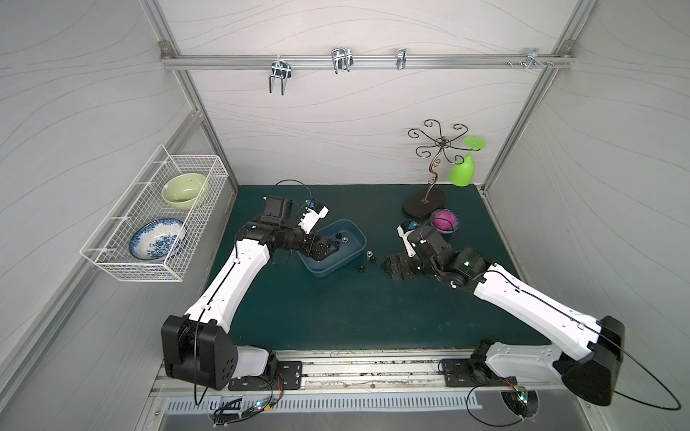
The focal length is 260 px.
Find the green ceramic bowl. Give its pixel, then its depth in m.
(181, 191), 0.729 m
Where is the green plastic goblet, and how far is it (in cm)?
(461, 175), 97.3 cm
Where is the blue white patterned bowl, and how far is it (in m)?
(156, 240), 0.653 m
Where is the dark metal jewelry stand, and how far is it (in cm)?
(420, 206), 115.9 cm
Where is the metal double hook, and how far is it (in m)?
(280, 68), 0.797 m
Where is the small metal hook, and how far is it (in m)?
(401, 62), 0.792 m
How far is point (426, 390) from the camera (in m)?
0.732
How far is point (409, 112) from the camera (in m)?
0.969
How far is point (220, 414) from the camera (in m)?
0.694
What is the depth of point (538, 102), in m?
0.923
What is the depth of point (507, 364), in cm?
58.4
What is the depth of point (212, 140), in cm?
103.7
